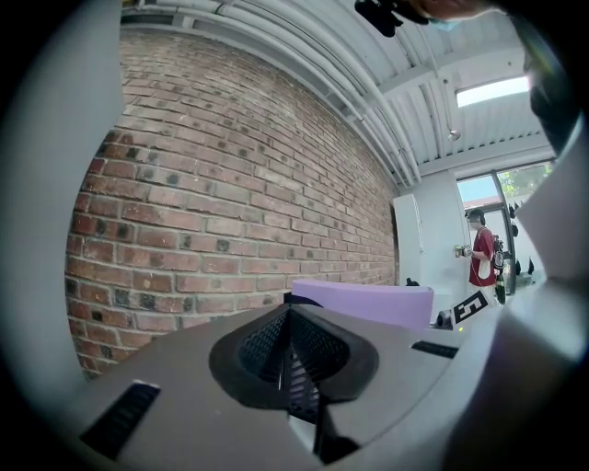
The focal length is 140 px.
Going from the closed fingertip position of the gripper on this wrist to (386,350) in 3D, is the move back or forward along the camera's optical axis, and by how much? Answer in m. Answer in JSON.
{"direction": "back", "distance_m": 0.068}

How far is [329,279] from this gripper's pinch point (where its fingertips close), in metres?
0.624

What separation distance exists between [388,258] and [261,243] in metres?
1.507

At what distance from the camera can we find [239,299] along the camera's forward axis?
0.403m

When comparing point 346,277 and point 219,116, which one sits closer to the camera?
point 219,116

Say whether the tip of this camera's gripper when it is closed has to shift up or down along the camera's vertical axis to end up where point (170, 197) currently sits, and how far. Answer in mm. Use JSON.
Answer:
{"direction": "up", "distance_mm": 161}

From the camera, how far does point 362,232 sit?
3.209ft

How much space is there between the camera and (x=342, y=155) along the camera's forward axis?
0.976 metres

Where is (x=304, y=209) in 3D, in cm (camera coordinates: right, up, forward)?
(5.1, 11.7, 62.6)

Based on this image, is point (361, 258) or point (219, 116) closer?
point (219, 116)

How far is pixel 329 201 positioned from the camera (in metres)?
0.759

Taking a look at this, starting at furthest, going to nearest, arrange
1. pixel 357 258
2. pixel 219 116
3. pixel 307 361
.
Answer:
pixel 357 258 → pixel 219 116 → pixel 307 361

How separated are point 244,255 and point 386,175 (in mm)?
2422

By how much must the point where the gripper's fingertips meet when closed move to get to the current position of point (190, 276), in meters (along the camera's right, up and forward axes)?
(-0.292, -0.063, 0.218)

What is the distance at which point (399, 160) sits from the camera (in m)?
1.648

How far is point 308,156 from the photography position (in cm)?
70.4

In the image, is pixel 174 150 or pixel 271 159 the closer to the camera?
pixel 174 150

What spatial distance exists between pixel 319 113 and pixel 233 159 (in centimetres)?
93.4

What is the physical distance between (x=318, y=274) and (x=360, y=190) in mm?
831

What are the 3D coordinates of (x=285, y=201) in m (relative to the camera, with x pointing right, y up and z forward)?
(-0.030, 0.141, 0.566)

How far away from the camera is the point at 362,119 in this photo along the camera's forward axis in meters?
1.139

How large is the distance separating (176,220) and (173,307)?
244 mm

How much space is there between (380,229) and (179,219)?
5.028 ft

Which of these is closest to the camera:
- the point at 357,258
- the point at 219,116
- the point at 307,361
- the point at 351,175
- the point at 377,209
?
the point at 307,361

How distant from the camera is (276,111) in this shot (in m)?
0.604

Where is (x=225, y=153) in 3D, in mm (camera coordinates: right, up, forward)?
(-242, 292, 424)

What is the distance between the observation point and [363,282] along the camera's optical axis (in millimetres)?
917
